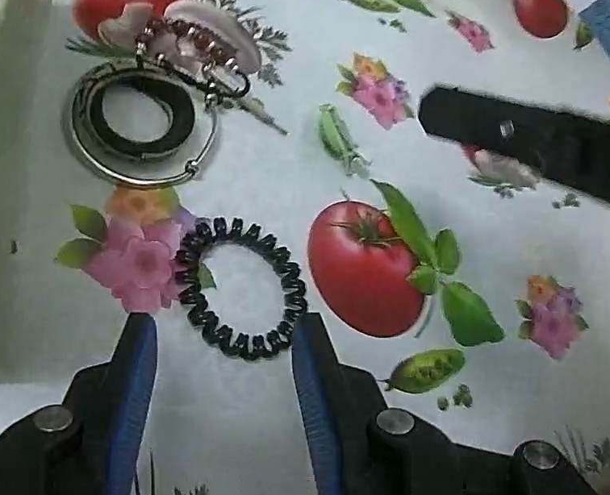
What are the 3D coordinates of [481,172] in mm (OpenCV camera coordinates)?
(117, -46, 311)

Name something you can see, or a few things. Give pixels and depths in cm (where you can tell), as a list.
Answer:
- printed tablecloth [390, 56]: 31.1 cm
- black spiral hair tie [239, 290]
- black ring [140, 129]
- red bead bracelet [193, 48]

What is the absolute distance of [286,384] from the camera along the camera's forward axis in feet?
0.60

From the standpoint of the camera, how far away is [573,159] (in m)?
0.10

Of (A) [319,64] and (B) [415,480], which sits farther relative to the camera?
(A) [319,64]

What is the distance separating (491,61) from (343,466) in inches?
15.35

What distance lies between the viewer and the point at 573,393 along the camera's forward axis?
262mm

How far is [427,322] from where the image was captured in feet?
0.77

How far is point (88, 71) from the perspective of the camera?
178 millimetres

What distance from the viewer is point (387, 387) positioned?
0.672 ft

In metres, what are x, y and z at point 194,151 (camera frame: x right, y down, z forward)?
(-0.046, -0.040, 0.199)

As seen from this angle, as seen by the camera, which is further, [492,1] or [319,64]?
[492,1]

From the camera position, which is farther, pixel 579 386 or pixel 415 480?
pixel 579 386

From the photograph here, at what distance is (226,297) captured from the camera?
0.598 ft

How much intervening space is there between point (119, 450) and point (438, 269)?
204mm

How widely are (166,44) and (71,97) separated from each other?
0.06m

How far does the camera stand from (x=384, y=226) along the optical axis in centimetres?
24.4

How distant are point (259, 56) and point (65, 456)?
224mm
